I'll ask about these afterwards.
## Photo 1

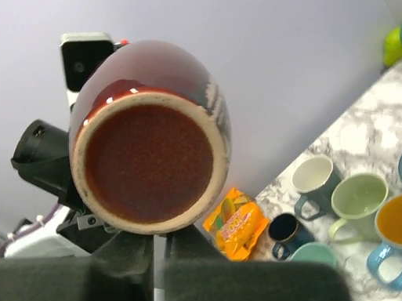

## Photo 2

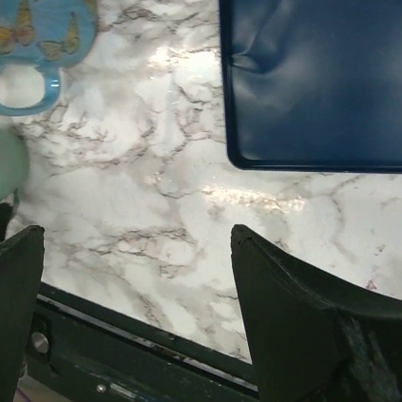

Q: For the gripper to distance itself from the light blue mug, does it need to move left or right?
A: right
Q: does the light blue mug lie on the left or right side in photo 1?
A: right
